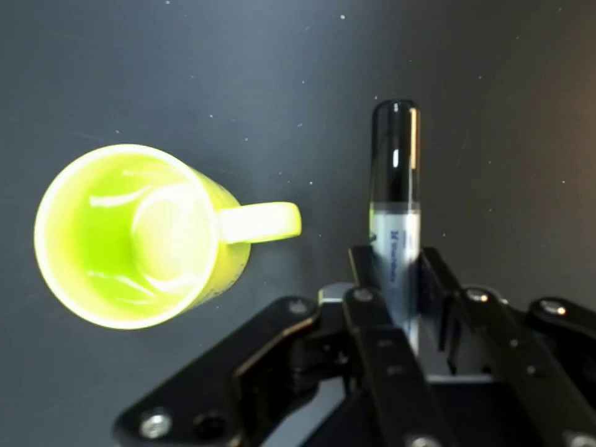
[INFO] the surface at <323, 321> z distance from camera: 12.3 centimeters
[INFO] the surface at <46, 20> → the mug near <126, 243> length: 16.9 centimeters
[INFO] the surface at <303, 39> distance to camera: 31.1 centimeters
[INFO] the black marker near <394, 161> camera distance: 16.0 centimeters
[INFO] the mug near <126, 243> depth beyond the surface at <427, 290>: 14.9 centimeters
